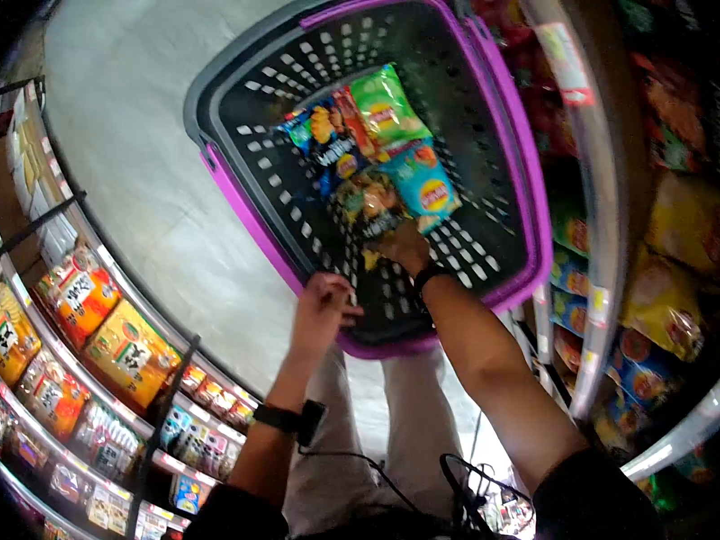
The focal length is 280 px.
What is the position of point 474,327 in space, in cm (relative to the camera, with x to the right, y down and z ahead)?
(12.9, 6.5, 28.8)

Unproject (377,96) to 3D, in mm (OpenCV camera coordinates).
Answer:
(40, -423, 577)

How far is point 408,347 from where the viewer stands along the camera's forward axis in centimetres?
52.0

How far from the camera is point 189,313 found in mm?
1028

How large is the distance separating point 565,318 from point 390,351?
1.525 ft

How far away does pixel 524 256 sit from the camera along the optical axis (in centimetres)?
44.8

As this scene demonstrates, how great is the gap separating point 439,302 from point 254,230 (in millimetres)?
277

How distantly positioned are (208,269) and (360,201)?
0.641 meters

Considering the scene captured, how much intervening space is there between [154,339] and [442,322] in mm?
1139

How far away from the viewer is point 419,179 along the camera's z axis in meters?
0.624

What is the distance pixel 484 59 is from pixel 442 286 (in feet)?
1.086

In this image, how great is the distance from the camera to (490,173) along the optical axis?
44.8 cm

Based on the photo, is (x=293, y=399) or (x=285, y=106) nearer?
(x=293, y=399)

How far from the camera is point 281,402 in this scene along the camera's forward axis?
320 millimetres

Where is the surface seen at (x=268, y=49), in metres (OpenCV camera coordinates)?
(-0.127, -0.300, 0.272)

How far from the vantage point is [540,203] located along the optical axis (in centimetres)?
35.8

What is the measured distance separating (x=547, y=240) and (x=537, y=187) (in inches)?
4.04

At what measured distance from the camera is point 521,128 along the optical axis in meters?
0.303

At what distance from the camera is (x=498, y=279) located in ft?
1.609
